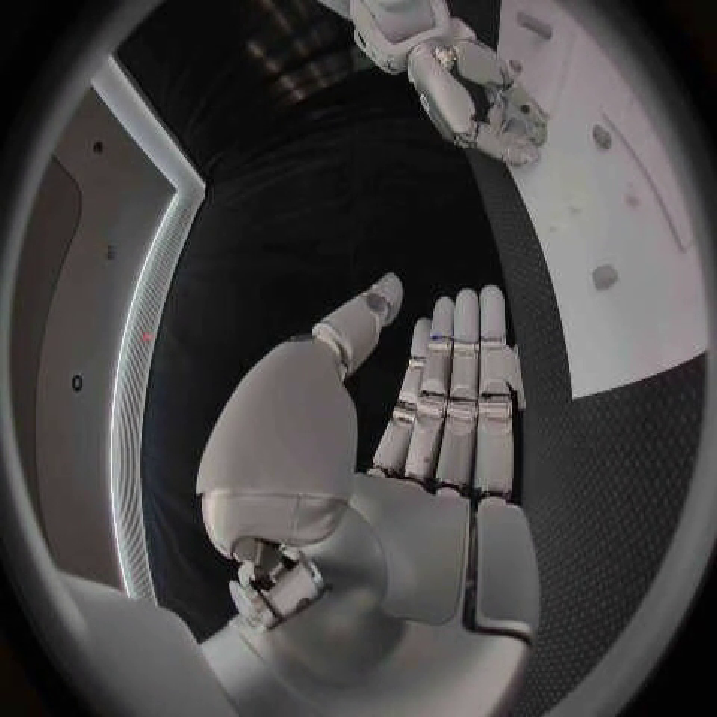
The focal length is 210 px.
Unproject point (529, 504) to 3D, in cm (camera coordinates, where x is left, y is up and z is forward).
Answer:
(-24.3, -16.9, 20.5)

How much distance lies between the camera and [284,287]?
28.02 inches

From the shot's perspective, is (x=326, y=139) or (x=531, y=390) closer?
(x=531, y=390)

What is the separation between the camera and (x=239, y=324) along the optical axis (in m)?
0.72

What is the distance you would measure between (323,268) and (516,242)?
23.35 inches

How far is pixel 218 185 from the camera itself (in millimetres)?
1065

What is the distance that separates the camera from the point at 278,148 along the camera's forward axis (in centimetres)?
97.9

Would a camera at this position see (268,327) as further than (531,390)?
Yes

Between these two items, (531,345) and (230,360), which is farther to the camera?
(230,360)

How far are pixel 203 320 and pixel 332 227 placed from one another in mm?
690

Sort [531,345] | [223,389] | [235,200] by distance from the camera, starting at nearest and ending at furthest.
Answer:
1. [531,345]
2. [223,389]
3. [235,200]

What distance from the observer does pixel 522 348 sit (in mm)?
254

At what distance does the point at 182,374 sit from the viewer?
747 millimetres

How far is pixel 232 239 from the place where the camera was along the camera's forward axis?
2.843 feet

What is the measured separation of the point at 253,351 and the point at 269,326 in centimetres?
9.8

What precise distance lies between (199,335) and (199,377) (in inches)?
6.65

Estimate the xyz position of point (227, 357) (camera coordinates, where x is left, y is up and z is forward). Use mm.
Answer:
(536, 5, 704)

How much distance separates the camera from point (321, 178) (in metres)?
0.81

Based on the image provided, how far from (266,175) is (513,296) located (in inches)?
51.56

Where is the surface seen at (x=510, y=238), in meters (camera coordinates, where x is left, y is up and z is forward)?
(-0.241, 0.158, 0.256)

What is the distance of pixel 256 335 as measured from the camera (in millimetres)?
696

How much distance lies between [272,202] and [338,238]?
1.611ft

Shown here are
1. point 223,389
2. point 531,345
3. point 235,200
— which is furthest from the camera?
point 235,200
